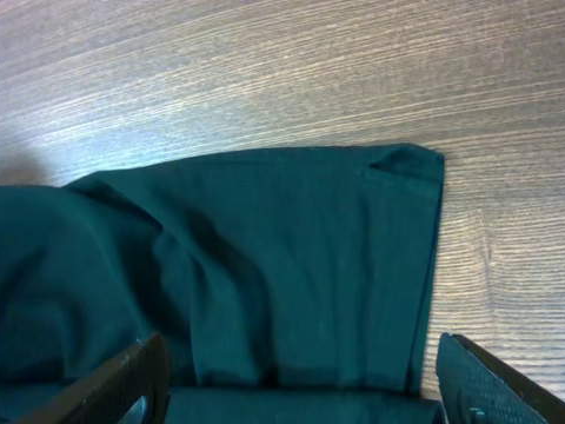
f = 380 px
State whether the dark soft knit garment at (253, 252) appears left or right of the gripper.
To grasp the dark soft knit garment, the jaws have to slide left.

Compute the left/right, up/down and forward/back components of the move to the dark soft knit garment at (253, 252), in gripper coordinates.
In the gripper's frame, the offset from the fingertips to the dark soft knit garment at (253, 252) is 3.9 cm left, 5.9 cm down and 14.7 cm forward.

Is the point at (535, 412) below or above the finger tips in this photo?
The point at (535, 412) appears below the finger tips in the photo.

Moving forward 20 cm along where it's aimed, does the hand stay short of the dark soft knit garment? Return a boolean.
False

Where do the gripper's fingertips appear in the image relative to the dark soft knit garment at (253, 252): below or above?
In the image, the gripper's fingertips are below the dark soft knit garment at (253, 252).

